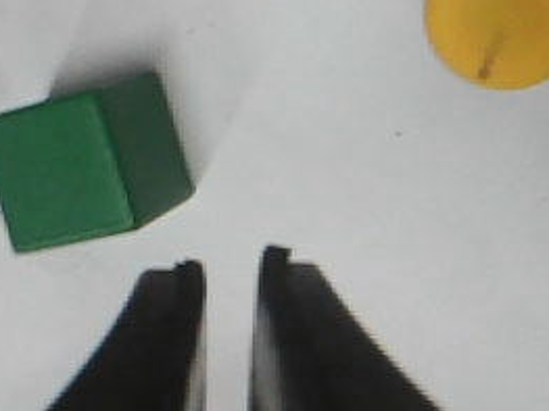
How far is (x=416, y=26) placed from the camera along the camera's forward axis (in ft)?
1.05

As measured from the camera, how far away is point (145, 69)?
0.36 meters

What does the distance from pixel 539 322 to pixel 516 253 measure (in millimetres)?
23

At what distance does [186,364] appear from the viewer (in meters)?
0.10

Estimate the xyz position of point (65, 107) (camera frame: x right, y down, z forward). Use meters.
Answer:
(-0.065, -0.030, 0.315)

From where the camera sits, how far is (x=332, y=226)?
0.35 metres

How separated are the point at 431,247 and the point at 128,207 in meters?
0.10

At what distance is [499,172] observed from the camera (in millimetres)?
325

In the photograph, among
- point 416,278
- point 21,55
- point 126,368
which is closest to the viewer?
point 126,368

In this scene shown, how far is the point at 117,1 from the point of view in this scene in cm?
35.3

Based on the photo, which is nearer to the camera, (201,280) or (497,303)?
(201,280)

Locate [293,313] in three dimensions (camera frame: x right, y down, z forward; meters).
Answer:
(0.002, 0.011, 0.109)

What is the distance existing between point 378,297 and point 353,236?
0.072ft

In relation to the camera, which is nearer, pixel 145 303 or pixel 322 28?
pixel 145 303

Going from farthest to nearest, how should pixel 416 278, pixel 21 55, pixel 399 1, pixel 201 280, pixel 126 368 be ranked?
pixel 21 55 > pixel 416 278 > pixel 399 1 > pixel 201 280 > pixel 126 368

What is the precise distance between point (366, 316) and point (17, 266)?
138 mm

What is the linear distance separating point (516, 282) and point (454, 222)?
2.6 centimetres

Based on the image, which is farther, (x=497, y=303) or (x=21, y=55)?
(x=21, y=55)

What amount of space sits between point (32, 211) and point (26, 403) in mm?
114

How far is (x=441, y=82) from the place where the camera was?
32.3 cm

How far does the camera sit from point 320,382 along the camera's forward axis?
0.09m

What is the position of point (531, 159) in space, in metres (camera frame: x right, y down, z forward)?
(0.079, -0.014, 0.320)

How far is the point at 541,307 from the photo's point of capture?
33.1 cm
